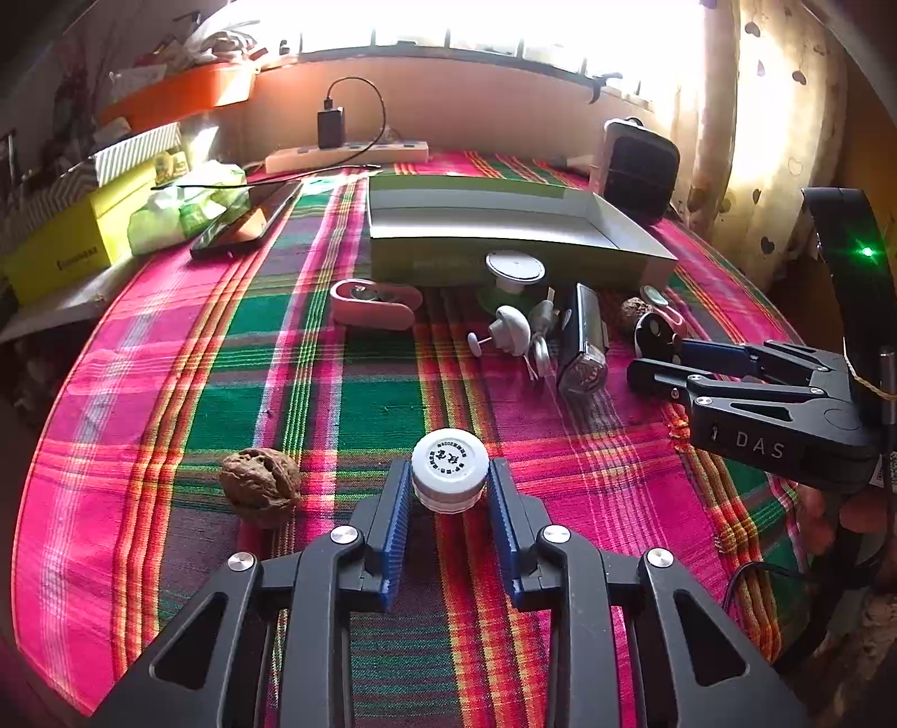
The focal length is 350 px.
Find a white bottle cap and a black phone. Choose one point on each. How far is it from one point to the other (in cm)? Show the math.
White bottle cap: pixel (449, 463), depth ≈ 11.5 cm
Black phone: pixel (247, 220), depth ≈ 26.1 cm
Gap in the image plane ≈ 26.2 cm
Depth gap = 26.1 - 11.5 = 14.6 cm
Distance = √(gap in the image plane² + depth gap²) = √(26.2² + 14.6²) = 30.0 cm
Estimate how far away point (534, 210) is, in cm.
32.5
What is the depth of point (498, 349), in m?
0.182
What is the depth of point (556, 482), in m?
0.133
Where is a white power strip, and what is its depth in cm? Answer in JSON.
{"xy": [300, 158], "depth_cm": 40.9}
